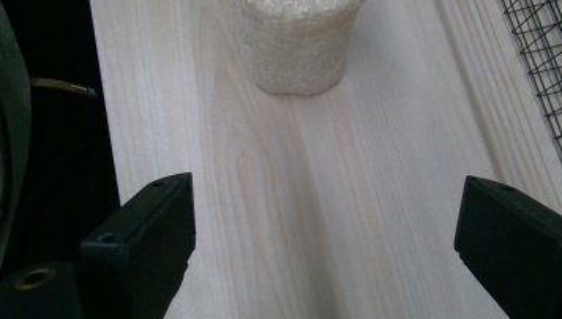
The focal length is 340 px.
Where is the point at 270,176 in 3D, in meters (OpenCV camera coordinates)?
(-0.006, 0.009, 0.190)

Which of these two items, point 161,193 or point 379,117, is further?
point 379,117

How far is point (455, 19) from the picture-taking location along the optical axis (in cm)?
20.5

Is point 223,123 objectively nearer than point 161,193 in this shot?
No

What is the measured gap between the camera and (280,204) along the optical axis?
0.612 feet

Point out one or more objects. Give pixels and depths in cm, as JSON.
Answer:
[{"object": "loofah", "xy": [300, 30], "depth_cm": 13.5}]

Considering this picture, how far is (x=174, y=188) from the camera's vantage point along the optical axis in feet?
0.287

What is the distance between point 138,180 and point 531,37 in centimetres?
24.4

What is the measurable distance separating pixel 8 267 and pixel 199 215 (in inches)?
7.38

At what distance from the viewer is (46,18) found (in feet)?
1.057

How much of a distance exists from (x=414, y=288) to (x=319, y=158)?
8.5 centimetres

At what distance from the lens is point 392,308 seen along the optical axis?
174 millimetres

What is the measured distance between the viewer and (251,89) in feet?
0.658

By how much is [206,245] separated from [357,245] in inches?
3.19

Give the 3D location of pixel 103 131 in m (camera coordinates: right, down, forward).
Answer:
(-0.168, -0.026, 0.328)

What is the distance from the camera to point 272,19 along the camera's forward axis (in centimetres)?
13.0

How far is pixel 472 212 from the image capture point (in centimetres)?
9.0

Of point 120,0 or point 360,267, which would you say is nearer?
point 360,267
